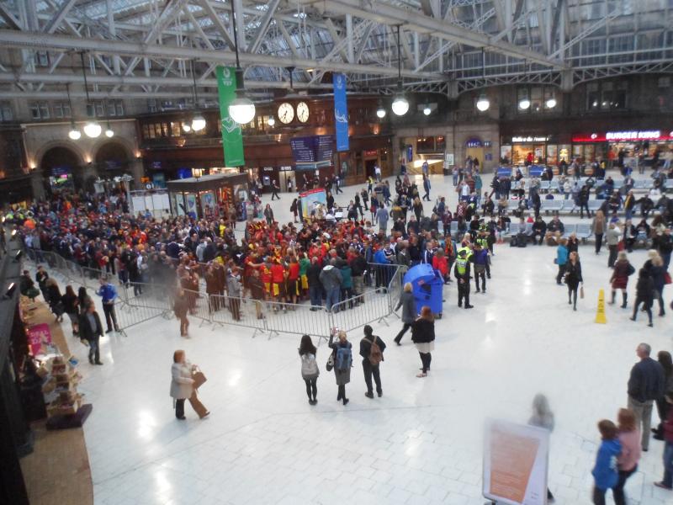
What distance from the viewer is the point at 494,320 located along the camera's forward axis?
39.3ft

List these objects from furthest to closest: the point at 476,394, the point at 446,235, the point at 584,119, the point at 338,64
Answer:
the point at 584,119 > the point at 338,64 > the point at 446,235 > the point at 476,394

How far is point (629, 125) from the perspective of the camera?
105ft

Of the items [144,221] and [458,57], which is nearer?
[144,221]

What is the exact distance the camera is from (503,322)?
1180 centimetres

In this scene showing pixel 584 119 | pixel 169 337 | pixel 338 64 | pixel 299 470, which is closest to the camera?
pixel 299 470

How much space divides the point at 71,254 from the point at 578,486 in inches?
720

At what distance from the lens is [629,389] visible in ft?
22.8

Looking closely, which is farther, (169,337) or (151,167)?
(151,167)

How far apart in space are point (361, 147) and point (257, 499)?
32718 millimetres

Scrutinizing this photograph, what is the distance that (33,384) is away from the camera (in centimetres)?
946

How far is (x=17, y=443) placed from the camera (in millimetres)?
8398

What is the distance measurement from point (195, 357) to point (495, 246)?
1153 cm

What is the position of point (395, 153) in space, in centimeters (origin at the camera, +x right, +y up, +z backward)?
(452, 754, -4138)

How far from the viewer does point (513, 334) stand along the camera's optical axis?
11.1m

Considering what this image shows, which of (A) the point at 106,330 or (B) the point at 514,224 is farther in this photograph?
(B) the point at 514,224

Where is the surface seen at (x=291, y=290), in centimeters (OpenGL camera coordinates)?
(-115, -98, -1386)

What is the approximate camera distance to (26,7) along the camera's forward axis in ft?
38.4

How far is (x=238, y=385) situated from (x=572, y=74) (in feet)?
99.7

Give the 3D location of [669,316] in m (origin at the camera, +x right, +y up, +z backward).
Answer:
(6.96, -1.35, -11.34)

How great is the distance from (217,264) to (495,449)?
1030cm

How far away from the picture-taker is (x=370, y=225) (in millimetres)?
20500

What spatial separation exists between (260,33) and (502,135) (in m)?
26.2
